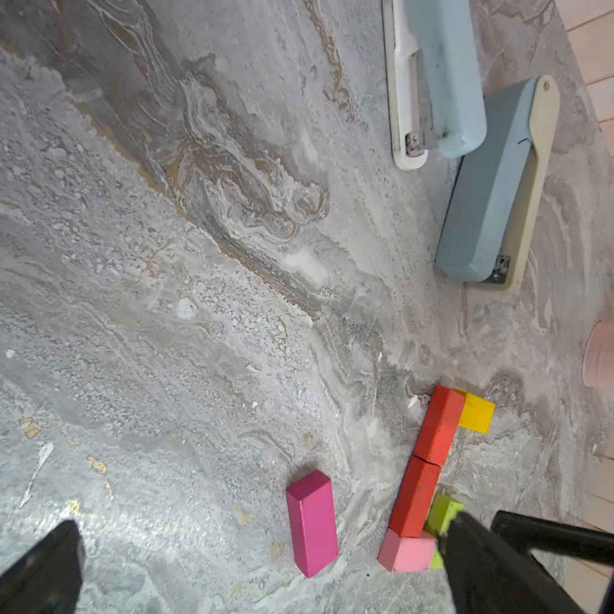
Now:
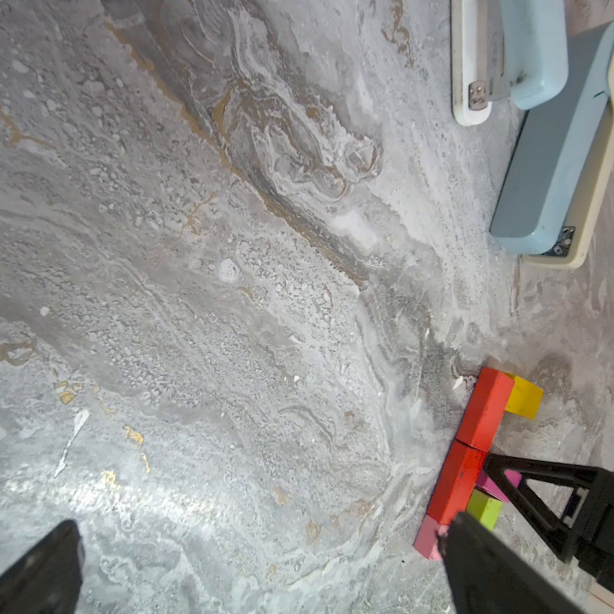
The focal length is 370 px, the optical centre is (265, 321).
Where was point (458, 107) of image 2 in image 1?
[397, 154]
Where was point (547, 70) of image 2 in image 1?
[466, 127]
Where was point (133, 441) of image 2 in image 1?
[97, 470]
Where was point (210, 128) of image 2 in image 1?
[165, 183]
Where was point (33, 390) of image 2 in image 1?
out of view
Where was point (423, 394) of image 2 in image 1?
[379, 413]
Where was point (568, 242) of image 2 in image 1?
[505, 270]
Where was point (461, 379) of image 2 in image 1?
[415, 397]
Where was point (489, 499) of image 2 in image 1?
[448, 511]
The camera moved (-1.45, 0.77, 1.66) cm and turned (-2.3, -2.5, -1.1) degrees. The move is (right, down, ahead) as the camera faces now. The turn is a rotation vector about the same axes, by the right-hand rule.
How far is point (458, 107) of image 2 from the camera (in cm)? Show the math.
Match in image 1: (397, 154)
Lens distortion: small, but non-square pixels can throw off triangulation
Depth by eye: about 22.1 cm
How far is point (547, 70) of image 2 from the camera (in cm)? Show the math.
Match in image 1: (466, 127)
Lens distortion: small, but non-square pixels can throw off triangulation
Depth by eye: about 18.3 cm
